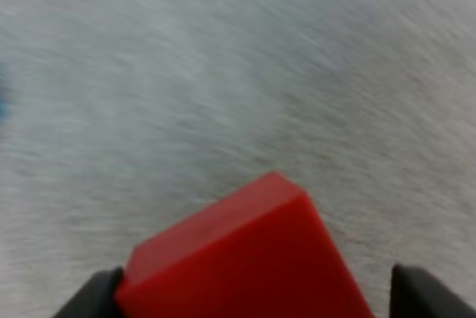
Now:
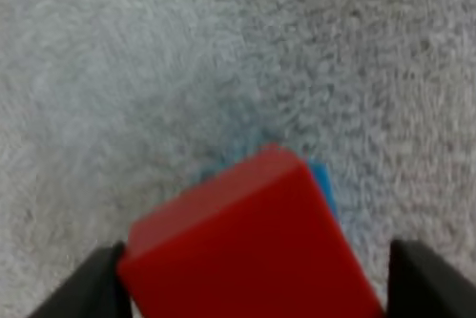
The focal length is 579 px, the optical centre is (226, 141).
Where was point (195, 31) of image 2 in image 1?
out of view
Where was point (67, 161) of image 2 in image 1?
out of view
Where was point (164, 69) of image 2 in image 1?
out of view
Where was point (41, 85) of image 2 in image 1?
out of view
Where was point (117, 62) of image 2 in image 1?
out of view
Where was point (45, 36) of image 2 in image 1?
out of view
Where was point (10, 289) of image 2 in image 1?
out of view
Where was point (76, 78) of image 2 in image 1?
out of view
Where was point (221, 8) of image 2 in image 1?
out of view
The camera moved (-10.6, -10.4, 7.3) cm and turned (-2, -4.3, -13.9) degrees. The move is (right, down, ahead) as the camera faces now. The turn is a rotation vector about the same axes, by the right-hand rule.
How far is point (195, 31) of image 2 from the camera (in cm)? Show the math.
Match in image 1: out of view, so can't triangulate
Depth ≈ 18.8 cm
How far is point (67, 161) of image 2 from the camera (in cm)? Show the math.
Match in image 1: out of view, so can't triangulate
Depth ≈ 18.9 cm
